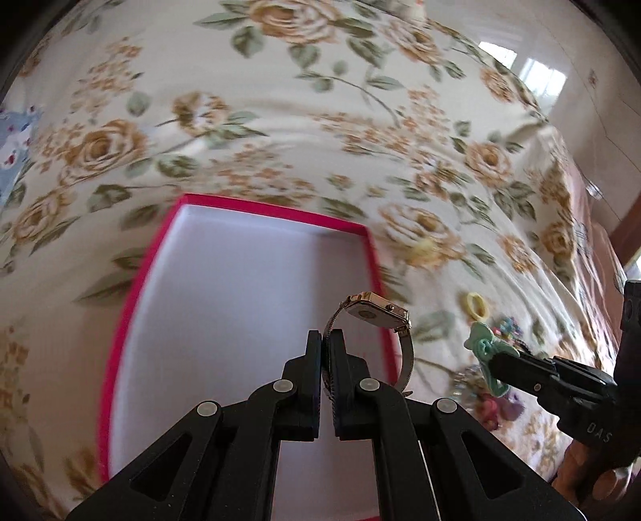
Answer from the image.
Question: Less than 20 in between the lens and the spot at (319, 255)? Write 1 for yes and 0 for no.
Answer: 1

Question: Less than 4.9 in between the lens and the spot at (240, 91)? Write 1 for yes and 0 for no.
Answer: 0

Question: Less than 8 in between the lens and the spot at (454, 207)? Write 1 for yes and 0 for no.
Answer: 0

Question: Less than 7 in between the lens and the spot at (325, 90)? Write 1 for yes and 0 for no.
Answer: 0

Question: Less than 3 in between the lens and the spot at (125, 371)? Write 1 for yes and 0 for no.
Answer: 0

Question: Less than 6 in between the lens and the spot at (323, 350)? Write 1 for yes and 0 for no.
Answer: 1

